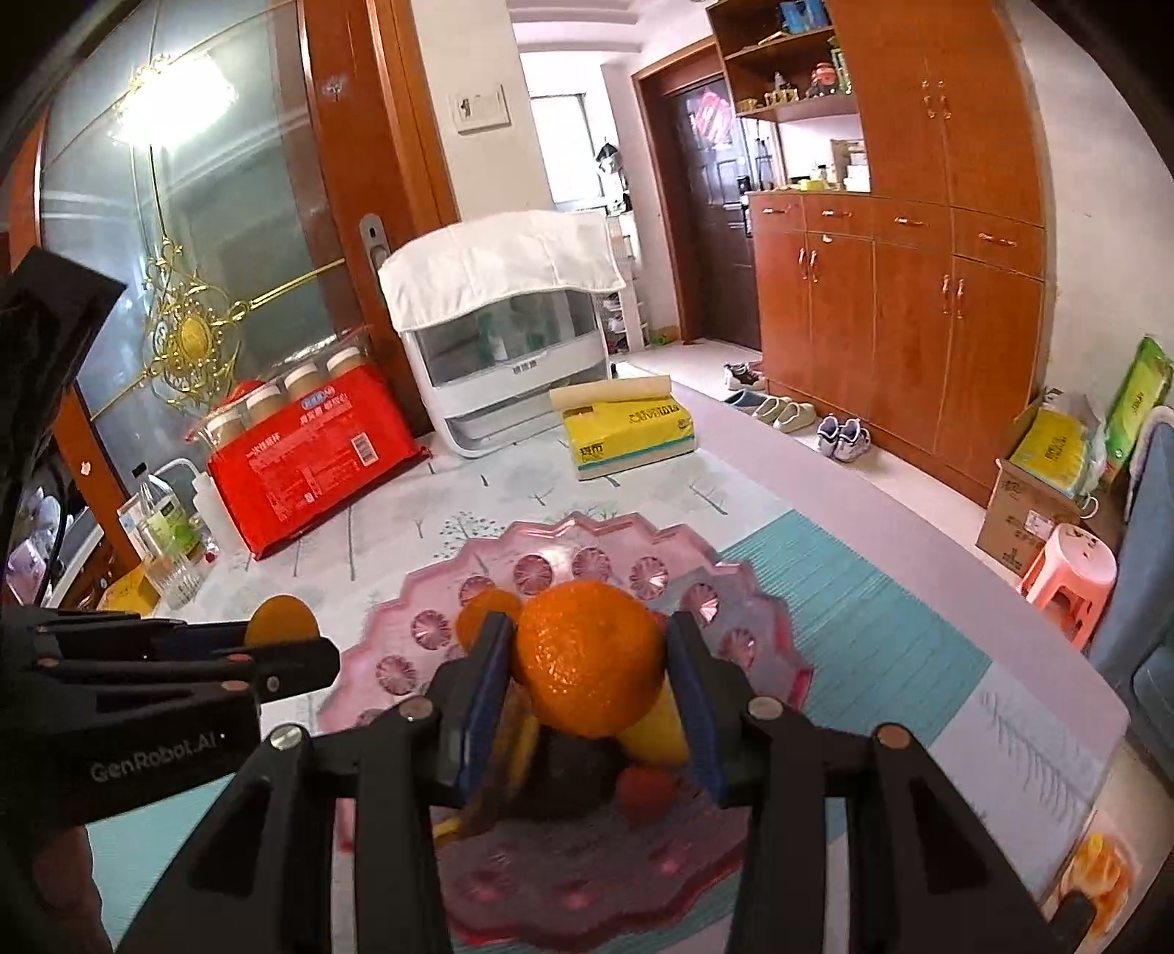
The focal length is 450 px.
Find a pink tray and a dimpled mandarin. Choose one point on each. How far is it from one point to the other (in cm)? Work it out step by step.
Pink tray: at (569, 886), depth ≈ 14.9 cm
Dimpled mandarin: at (588, 647), depth ≈ 10.0 cm
Difference across the image ≈ 14.0 cm
Depth difference = 14.9 − 10.0 = 4.9 cm
Straight-line distance = √(difference across the image² + depth difference²) = √(14.0² + 4.9²) = 14.8 cm
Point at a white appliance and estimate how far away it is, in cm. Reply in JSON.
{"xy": [491, 306], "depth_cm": 50.9}
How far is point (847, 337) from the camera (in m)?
1.57
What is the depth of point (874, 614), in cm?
27.4
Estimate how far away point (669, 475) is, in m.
0.47
